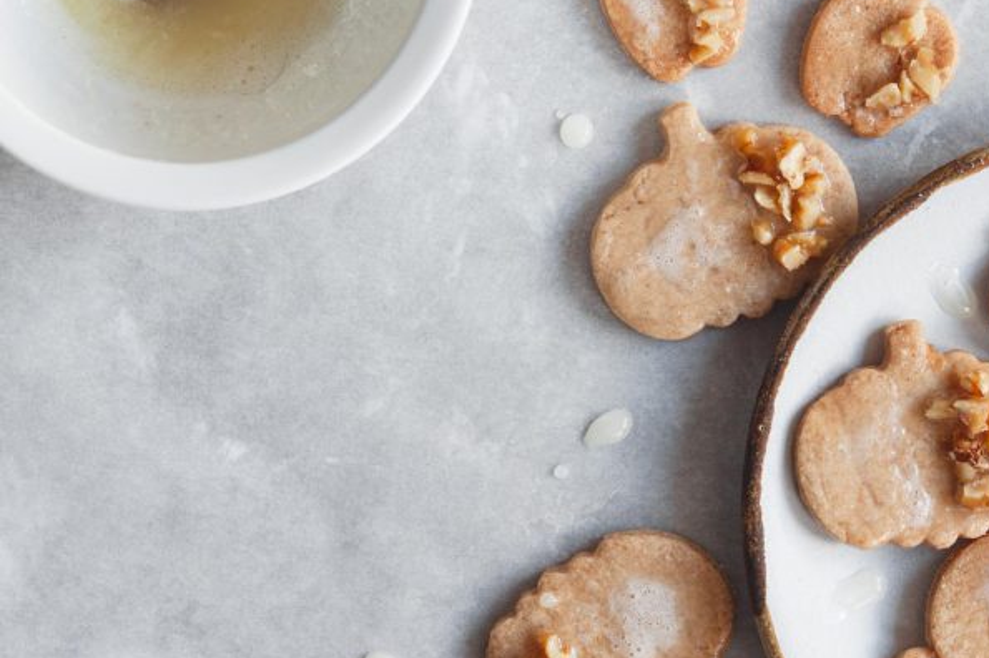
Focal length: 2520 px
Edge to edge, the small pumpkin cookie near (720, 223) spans 6.3cm.
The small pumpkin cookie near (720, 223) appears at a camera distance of 58.9cm.
